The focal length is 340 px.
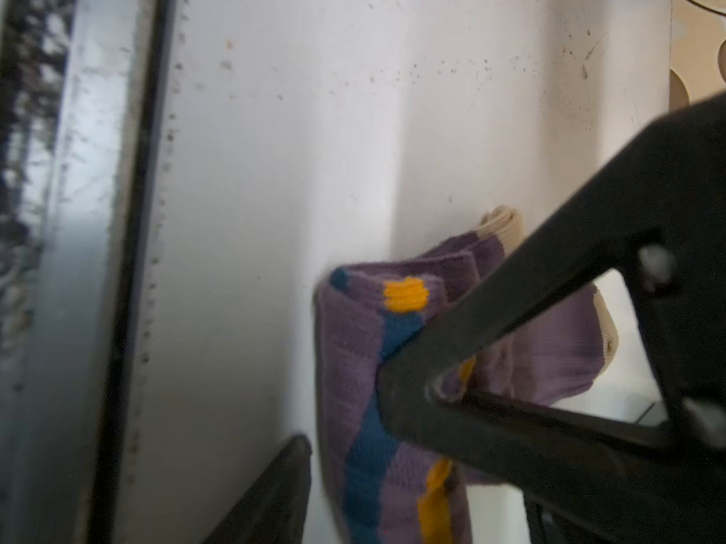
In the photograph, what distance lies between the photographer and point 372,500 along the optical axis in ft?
0.285

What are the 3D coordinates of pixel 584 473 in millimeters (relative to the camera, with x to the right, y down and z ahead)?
(35, 30, 51)

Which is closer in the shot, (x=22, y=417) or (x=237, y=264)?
(x=22, y=417)

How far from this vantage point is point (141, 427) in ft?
0.264

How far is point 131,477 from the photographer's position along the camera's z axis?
0.080m

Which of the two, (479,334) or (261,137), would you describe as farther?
(261,137)

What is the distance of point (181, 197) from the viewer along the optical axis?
0.271 ft

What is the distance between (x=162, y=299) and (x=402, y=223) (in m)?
0.074

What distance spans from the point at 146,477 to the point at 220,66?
87mm

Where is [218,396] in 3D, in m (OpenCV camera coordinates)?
(-0.033, 0.028, 0.089)

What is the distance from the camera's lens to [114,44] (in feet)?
0.240

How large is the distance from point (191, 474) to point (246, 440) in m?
0.012

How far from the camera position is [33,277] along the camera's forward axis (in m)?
0.070

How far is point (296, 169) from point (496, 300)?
6.4cm

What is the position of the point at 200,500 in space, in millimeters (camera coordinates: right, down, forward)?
(-36, 49, 88)

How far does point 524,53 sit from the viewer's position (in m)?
0.177

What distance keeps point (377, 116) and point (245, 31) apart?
43mm

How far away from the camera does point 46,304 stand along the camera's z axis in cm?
7.0

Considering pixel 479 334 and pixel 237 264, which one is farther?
pixel 237 264

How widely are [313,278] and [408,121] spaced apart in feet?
0.213

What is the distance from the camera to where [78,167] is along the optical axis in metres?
0.071
